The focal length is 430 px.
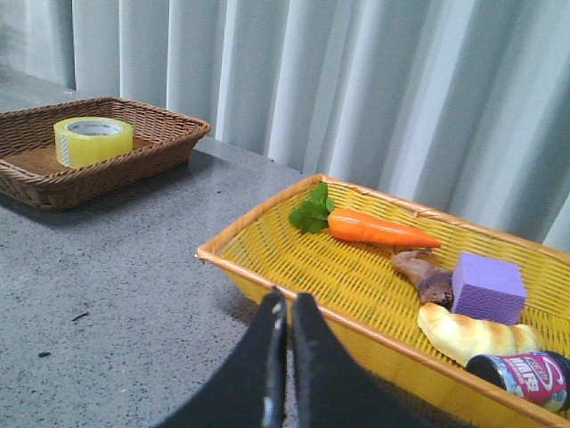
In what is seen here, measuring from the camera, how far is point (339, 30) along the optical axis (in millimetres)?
759

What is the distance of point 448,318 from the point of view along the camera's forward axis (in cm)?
42.0

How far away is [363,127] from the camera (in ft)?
2.499

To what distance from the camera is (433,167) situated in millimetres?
731

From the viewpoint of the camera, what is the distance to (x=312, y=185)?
0.611m

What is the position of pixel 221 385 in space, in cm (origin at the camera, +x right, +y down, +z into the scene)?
(-1.1, 3.0, 7.2)

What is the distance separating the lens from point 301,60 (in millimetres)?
777

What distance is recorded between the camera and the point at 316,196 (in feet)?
1.962

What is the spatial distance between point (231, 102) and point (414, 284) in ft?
1.774

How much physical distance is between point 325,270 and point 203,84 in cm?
57.8

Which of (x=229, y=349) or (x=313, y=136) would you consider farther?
(x=313, y=136)

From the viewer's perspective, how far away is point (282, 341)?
8.8cm

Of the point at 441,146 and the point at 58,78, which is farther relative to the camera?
the point at 58,78

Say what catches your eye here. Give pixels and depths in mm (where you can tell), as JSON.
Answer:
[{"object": "can", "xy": [521, 375], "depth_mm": 337}, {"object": "brown root", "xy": [427, 275], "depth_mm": 489}, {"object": "yellow basket", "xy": [295, 285]}]

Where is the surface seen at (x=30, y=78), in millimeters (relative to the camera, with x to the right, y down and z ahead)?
(-653, -320, 1113)

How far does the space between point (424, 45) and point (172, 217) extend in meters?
0.474

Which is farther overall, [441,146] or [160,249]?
[441,146]

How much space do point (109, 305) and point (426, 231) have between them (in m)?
0.386
